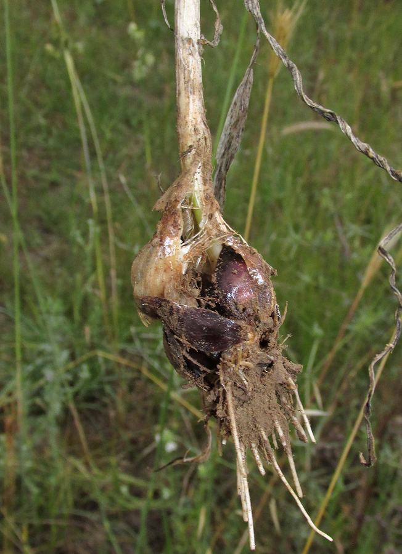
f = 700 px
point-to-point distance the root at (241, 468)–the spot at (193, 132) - 0.08 metres
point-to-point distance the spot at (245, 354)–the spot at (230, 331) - 0.01 metres
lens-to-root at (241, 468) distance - 0.17 metres
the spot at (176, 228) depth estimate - 0.17 metres
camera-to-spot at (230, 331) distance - 0.17 metres
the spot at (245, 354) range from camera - 0.18 metres
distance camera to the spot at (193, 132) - 0.17 metres
